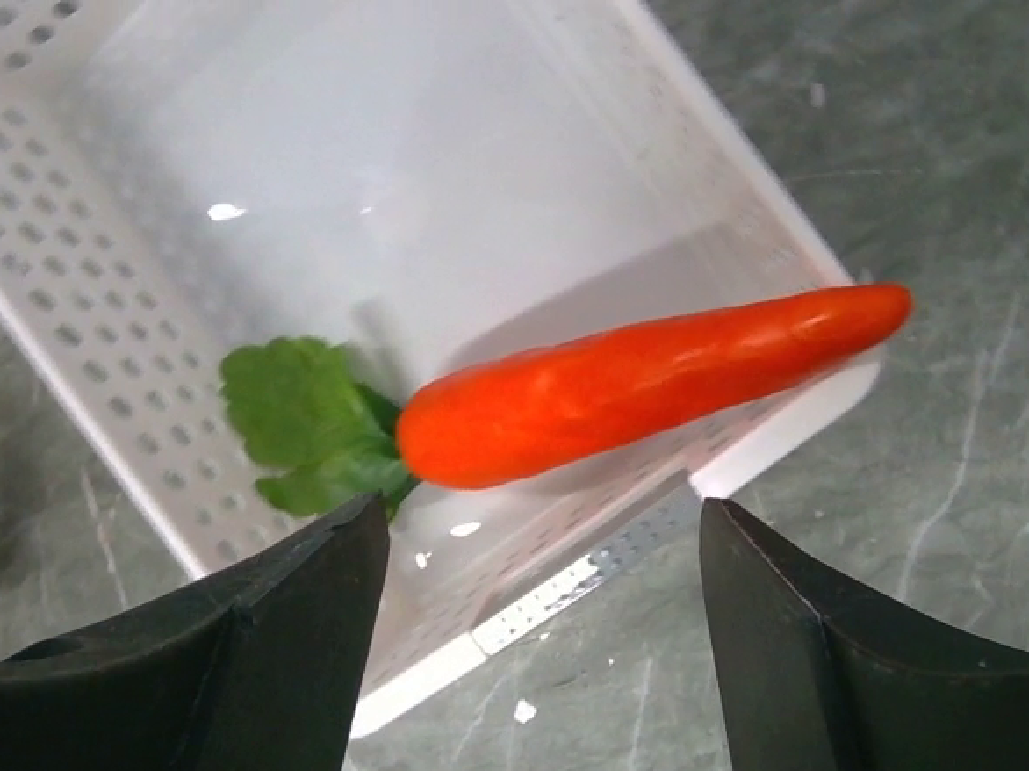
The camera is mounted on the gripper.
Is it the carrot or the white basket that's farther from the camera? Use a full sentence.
Looking at the carrot and the white basket, the one further back is the white basket.
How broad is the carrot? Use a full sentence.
Side to side, the width of the carrot is about 3.2 cm.
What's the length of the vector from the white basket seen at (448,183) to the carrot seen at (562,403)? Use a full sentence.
The straight-line distance between the white basket seen at (448,183) and the carrot seen at (562,403) is 11.5 cm.
